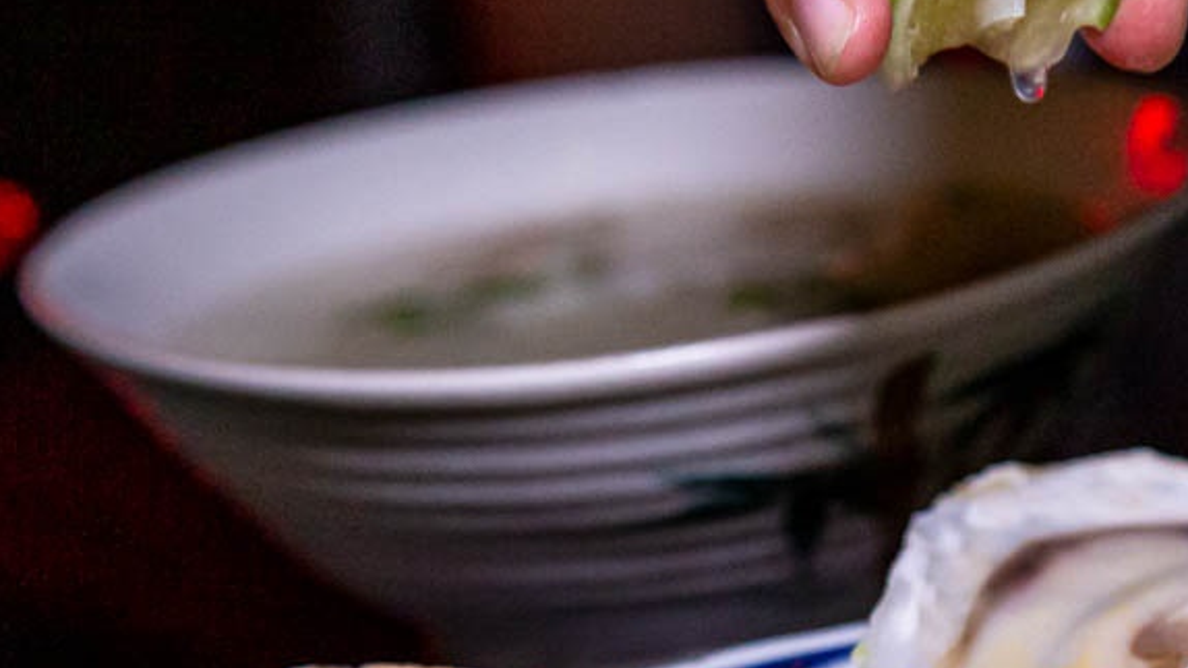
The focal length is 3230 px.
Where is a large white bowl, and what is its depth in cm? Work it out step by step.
Pixel: (617, 433)
Opposite edges: (40, 323), (1133, 288)
Span in the image = sqrt((1133 - 40)^2 + (323 - 288)^2) = 1094 px
Physical span: about 16.8 cm
Depth = focal length * physical span / span in the image = 3230 * 16.8 / 1094 = 49.6 cm
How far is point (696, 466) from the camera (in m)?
0.474
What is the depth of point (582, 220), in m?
0.640
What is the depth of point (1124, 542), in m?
0.451
